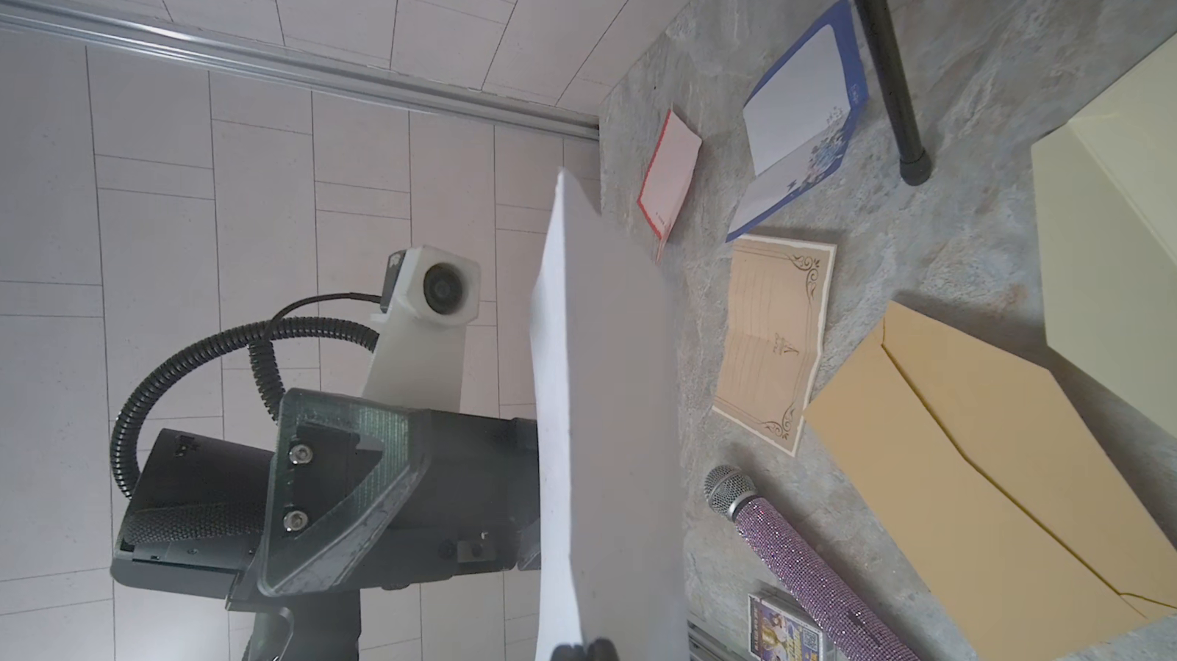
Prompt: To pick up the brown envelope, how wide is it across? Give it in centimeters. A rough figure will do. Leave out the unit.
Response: 14

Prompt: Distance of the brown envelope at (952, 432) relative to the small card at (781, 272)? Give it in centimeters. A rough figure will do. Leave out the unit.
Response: 19

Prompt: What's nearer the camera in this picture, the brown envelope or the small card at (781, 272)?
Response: brown envelope

